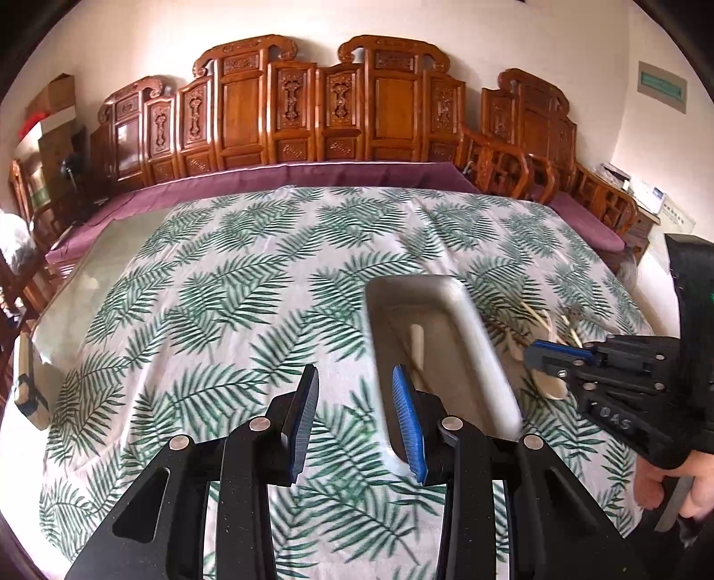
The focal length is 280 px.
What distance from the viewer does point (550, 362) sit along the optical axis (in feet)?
0.484

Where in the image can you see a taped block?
(26,384)

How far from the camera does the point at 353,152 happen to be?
1.109 metres

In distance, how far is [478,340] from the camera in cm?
26.9

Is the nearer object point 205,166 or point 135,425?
point 135,425

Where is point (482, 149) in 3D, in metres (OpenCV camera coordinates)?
(0.512, -0.632, 0.908)

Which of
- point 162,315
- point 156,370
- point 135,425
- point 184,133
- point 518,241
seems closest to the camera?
point 135,425

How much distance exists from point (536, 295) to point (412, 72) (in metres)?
1.161

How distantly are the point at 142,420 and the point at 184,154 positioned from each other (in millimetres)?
1313

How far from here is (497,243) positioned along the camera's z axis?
18.96 inches

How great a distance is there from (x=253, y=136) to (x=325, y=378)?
3.946ft

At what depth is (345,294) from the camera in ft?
1.200

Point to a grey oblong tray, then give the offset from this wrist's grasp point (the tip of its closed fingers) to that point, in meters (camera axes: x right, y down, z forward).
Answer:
(465, 339), offset (0.128, 0.007, 0.175)

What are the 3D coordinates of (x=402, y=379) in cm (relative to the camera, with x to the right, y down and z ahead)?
(1.9, 3.2, 11.0)

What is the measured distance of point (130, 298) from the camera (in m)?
0.340

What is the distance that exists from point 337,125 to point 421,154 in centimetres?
41.2

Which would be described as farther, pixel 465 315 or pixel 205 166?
pixel 205 166

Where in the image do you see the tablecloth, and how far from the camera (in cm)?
(223, 289), 35.9 cm

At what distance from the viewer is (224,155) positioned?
3.429 feet

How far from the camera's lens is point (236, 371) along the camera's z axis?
276 millimetres
